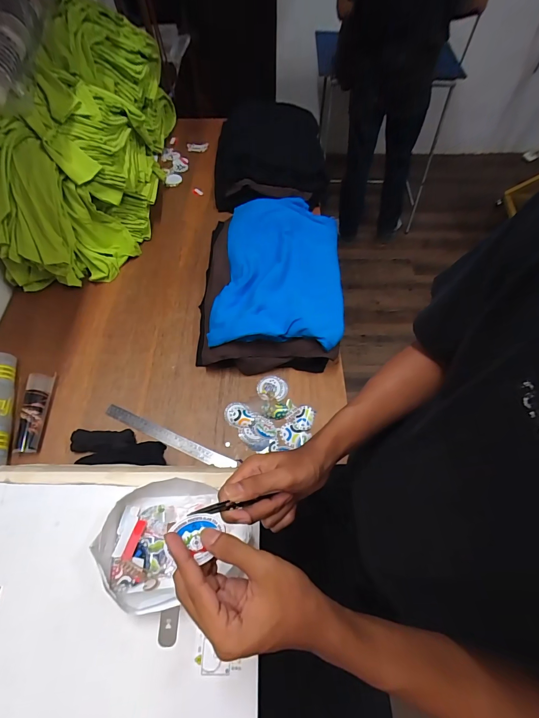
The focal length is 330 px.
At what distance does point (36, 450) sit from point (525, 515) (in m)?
0.823

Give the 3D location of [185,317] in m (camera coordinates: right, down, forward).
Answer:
(-0.228, -0.114, 0.899)

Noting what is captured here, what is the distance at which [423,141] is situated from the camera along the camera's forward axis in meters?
2.301

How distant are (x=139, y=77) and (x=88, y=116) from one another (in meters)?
0.343

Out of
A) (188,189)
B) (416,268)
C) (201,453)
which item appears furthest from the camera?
(416,268)

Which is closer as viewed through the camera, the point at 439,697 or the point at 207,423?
the point at 439,697

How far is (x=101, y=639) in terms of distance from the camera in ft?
1.413

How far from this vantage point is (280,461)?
359 mm

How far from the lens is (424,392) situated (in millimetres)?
443

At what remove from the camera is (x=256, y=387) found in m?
0.796

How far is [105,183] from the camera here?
33.31 inches

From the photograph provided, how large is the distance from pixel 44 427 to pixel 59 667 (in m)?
0.452

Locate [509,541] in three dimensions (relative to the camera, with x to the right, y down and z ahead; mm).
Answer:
(185, 141, 254)

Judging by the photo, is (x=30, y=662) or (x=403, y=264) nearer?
(x=30, y=662)

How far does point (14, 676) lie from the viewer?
1.354 ft

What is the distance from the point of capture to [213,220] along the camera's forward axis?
3.503 ft

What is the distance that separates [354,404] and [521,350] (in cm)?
19.8

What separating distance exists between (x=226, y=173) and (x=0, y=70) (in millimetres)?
565

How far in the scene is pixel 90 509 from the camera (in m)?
0.505

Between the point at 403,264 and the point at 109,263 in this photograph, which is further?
the point at 403,264

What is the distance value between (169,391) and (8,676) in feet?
1.630

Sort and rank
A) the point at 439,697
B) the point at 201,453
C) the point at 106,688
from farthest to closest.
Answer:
the point at 201,453
the point at 106,688
the point at 439,697

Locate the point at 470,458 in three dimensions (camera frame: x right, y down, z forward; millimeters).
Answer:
(183, 91, 301)
